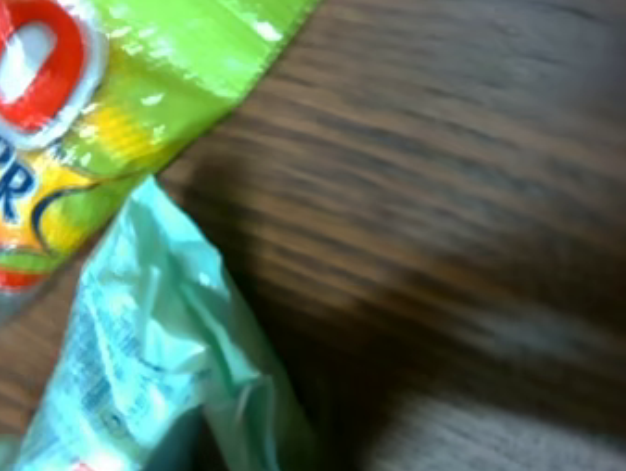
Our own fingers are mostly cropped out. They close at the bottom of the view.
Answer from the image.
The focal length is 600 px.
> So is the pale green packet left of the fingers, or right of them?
Left.
